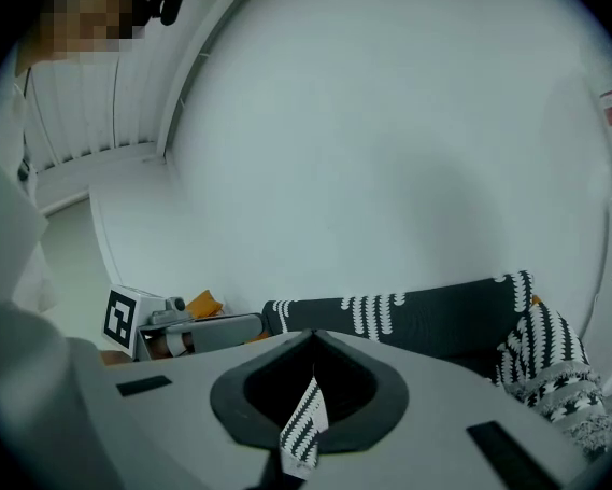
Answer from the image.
Query: Which one is farther, camera-wise: the point at (399, 126) or the point at (314, 305)?
Result: point at (314, 305)
Query: Which one is farther, camera-wise: the point at (335, 283) or the point at (198, 117)?
Result: point at (198, 117)
Query: Which one is farther, camera-wise: the point at (286, 98) or the point at (178, 173)?
Result: point at (178, 173)
Query: I need to know if the point at (255, 233) is closer than 20 in to the camera. Yes or no?
Result: no
Query: Compute the norm of the vector from the point at (255, 233) to the point at (314, 305). (in inches) A rough figure will do.
Result: 23
Query: How far would I have to move to get from the point at (335, 283) to the point at (286, 98) in a straight line (inches)? A rough figure will do.
Result: 38
